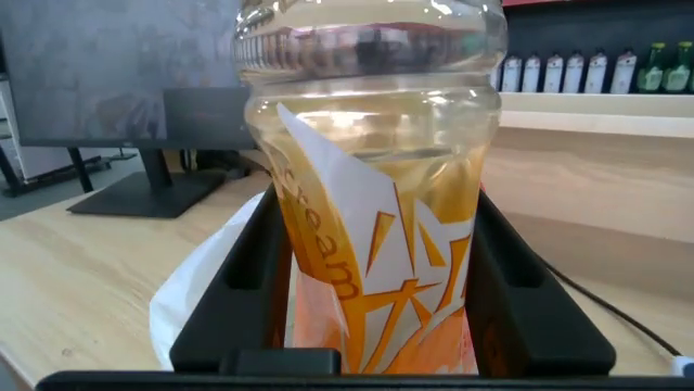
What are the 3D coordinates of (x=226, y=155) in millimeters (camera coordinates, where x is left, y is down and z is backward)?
(265, -92, -795)

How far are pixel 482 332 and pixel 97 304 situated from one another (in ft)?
1.535

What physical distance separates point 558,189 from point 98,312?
61.6 centimetres

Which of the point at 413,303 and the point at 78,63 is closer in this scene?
the point at 413,303

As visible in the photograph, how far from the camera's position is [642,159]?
44.4 cm

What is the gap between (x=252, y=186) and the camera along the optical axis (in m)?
0.721

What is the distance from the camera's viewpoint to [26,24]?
0.624m

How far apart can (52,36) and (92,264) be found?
1.417ft

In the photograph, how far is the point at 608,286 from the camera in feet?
1.277

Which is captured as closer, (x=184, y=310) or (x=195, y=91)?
(x=184, y=310)

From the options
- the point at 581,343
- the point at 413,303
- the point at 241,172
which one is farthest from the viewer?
the point at 241,172

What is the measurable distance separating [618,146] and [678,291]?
0.598ft

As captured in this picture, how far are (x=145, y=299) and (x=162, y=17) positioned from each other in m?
0.459

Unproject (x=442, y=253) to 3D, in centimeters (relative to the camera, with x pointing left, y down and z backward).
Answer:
(-2.4, 1.4, -8.4)

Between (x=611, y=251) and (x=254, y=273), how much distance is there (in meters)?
0.513

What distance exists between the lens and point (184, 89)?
1.987 ft

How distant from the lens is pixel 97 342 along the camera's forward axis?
358mm

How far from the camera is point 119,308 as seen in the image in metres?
0.404

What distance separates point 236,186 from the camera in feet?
2.391

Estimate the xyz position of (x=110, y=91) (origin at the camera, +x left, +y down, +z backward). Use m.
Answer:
(0.418, -0.188, -0.628)

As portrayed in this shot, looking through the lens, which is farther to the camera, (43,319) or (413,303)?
(43,319)

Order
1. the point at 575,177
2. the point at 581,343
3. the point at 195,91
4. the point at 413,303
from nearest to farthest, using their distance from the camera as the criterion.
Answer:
the point at 581,343, the point at 413,303, the point at 575,177, the point at 195,91

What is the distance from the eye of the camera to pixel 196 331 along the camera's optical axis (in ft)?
0.228
